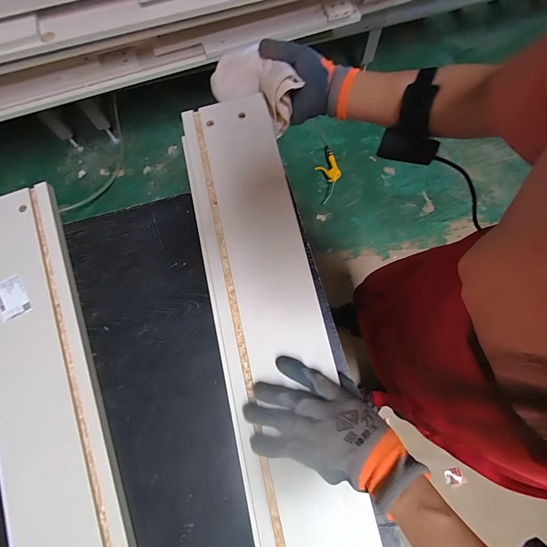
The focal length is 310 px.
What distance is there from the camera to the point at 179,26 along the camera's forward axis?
86.5cm

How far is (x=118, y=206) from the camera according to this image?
4.516 feet

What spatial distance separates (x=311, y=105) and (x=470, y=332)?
1.208ft

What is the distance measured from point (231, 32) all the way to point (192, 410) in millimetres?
1099

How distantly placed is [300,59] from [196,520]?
24.20 inches

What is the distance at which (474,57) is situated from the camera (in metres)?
1.65

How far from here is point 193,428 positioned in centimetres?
40.8

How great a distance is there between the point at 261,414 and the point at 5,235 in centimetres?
45.5

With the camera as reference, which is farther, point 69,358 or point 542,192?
point 69,358

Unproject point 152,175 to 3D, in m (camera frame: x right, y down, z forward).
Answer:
(-0.535, -0.433, 1.391)

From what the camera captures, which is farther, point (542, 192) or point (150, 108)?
point (150, 108)

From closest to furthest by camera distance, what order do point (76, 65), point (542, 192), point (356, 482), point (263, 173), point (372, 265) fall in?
1. point (542, 192)
2. point (356, 482)
3. point (263, 173)
4. point (76, 65)
5. point (372, 265)

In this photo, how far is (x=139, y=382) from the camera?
0.42 metres

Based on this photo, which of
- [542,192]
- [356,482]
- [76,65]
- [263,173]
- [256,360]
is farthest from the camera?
[76,65]

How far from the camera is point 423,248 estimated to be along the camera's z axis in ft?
4.24

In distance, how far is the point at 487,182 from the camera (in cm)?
140.7

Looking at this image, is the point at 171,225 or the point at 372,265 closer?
the point at 171,225

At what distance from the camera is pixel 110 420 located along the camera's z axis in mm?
411

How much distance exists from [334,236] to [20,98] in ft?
3.81

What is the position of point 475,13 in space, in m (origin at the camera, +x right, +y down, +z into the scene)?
(0.980, -1.263, 1.527)

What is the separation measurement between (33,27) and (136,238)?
773 mm

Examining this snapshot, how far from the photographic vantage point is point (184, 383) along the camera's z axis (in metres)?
0.42

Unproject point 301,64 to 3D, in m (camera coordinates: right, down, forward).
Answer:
(0.038, -0.289, 0.435)
